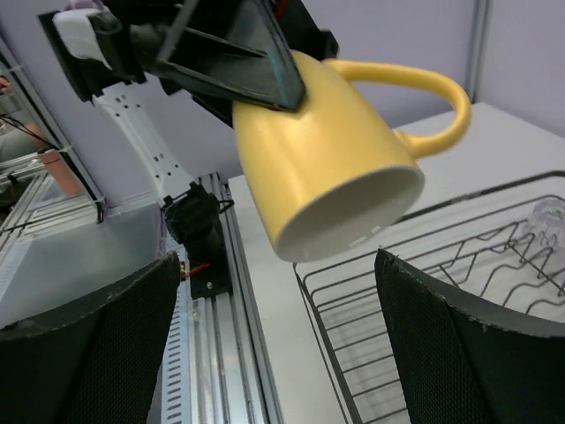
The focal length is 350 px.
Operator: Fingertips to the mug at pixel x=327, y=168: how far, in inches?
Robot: 1.8 inches
